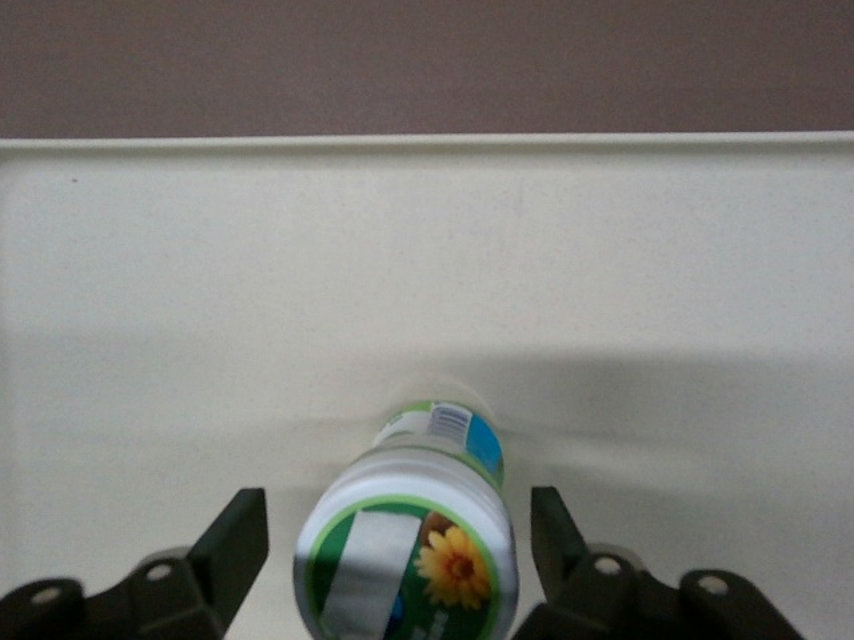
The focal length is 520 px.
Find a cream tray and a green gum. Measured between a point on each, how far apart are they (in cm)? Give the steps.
Cream tray: pixel (202, 267), depth ~ 20.6 cm
Green gum: pixel (407, 560), depth ~ 11.8 cm
Offset in the image plane ~ 11.6 cm
Depth offset = 20.6 - 11.8 = 8.8 cm
Distance = sqrt(offset in the image plane**2 + depth offset**2) = sqrt(11.6**2 + 8.8**2) = 14.6 cm
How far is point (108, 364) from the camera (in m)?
0.214
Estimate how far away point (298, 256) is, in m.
0.202
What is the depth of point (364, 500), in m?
0.119
